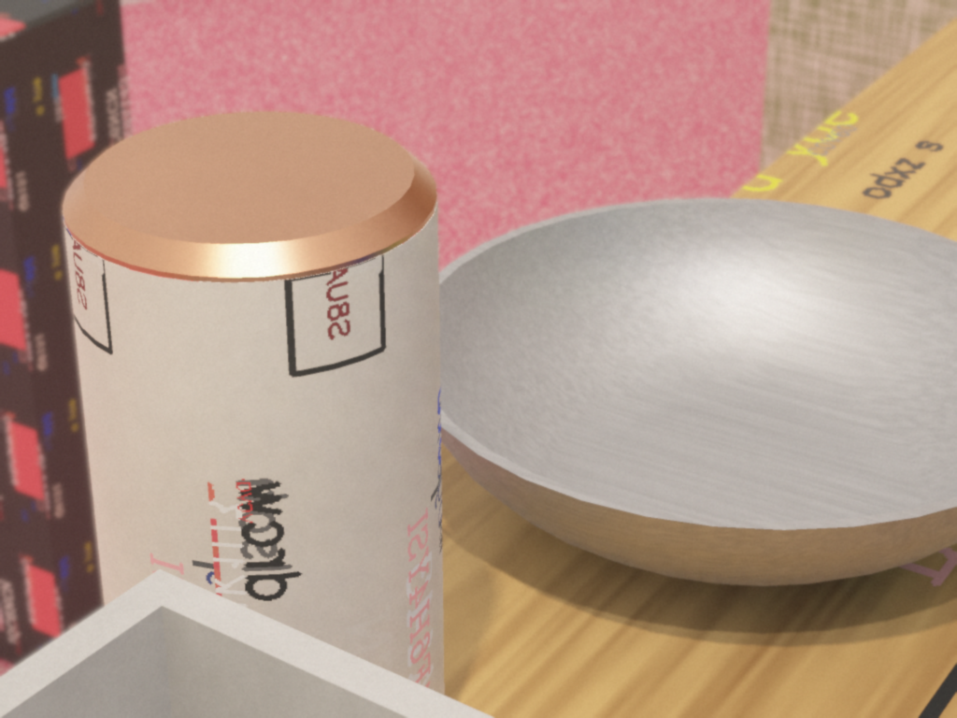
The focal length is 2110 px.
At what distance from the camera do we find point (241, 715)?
1.102 ft

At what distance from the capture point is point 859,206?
65.1 cm

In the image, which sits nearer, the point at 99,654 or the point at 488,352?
the point at 99,654

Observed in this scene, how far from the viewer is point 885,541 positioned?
429 mm

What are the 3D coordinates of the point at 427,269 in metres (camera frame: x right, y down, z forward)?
(-0.009, -0.016, 0.369)

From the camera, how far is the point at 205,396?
14.02 inches

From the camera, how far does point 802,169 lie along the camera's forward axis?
676 mm

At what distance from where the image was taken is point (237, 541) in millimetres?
370

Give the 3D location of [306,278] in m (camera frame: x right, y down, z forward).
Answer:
(-0.028, -0.013, 0.347)

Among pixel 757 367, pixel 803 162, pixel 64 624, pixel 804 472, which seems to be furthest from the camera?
pixel 64 624

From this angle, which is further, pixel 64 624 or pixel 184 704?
pixel 64 624

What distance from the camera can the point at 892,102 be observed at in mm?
726

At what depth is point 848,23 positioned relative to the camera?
2123mm

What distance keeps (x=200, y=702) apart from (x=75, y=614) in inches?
58.12

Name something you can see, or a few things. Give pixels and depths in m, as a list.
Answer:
- bowl (711,386): 0.544 m

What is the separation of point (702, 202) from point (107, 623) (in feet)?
0.878

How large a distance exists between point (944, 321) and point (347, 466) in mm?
219

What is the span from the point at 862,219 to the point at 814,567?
0.143 metres
